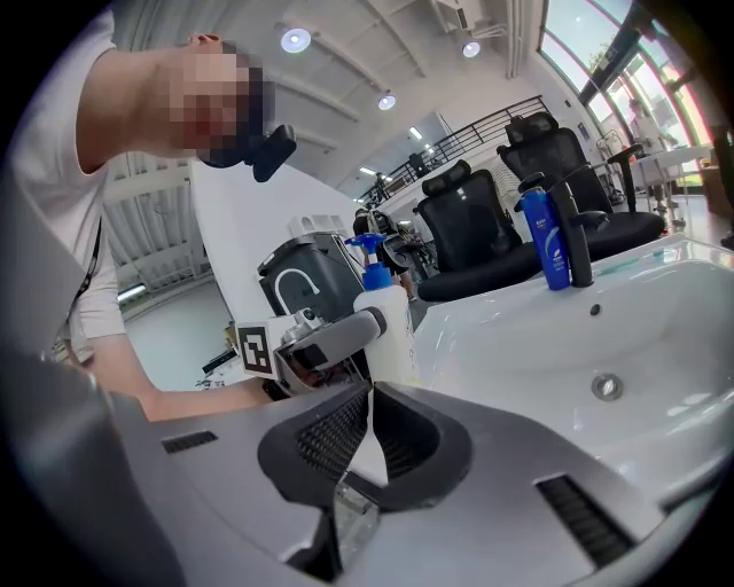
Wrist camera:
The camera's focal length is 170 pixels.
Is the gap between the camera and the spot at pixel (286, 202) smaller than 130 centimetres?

No

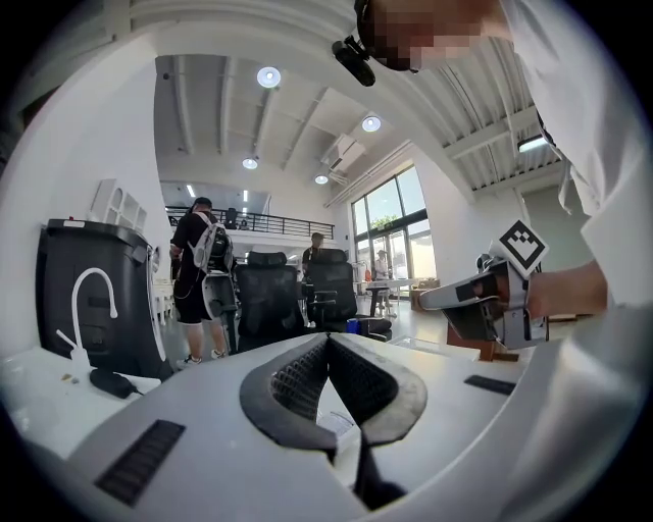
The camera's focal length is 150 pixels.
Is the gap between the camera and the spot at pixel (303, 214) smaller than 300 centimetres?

No

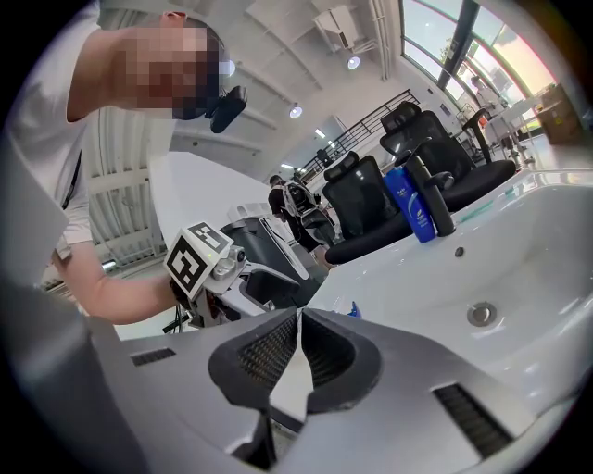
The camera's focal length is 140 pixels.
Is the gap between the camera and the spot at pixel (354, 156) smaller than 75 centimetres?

No

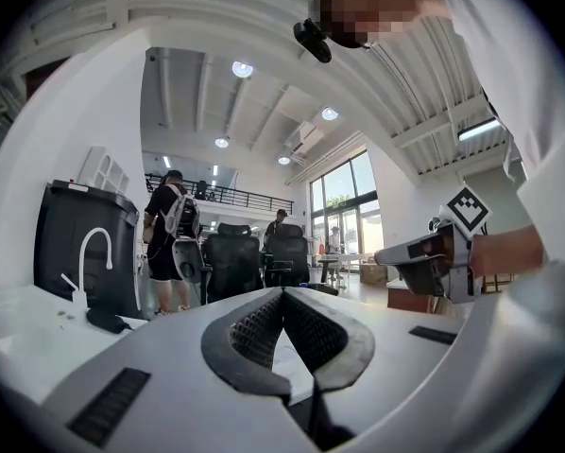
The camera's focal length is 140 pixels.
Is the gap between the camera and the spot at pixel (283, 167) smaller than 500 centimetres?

No

